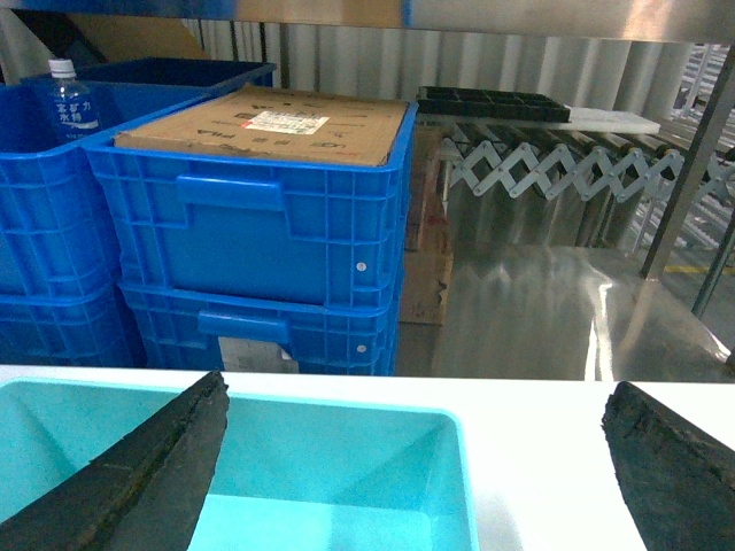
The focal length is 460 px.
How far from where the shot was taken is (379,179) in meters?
0.434

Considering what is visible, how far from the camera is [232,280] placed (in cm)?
51.2

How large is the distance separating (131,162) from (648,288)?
4.079ft

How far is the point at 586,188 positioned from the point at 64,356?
4.507ft

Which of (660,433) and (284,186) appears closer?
(660,433)

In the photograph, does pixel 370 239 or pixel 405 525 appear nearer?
pixel 405 525

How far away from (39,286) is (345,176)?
0.353m

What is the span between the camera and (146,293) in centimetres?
52.4

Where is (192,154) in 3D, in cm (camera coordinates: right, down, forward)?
(-17.4, -12.7, 44.3)

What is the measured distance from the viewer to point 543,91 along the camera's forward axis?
182.9cm

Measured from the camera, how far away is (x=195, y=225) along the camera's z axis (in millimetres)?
479

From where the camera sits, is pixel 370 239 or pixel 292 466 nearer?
pixel 292 466

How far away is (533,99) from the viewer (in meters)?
1.579

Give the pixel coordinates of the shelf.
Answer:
(540, 16)

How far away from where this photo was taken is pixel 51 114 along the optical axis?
0.795m

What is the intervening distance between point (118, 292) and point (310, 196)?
0.279 m

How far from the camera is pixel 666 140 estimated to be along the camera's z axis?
1430 mm

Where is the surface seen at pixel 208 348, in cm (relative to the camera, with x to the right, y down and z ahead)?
(-20.1, 7.6, 56.3)
